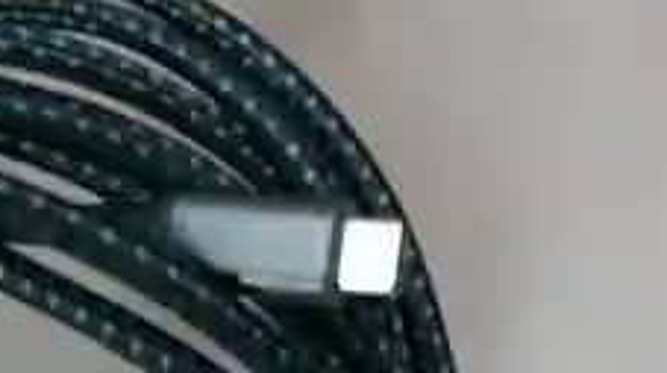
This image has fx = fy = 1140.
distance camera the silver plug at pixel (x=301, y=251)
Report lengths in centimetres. 13.3 cm.
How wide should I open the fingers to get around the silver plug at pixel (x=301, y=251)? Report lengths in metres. Just about 0.011 m.
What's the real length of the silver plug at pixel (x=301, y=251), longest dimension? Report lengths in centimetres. Best guess, 2.6 cm.
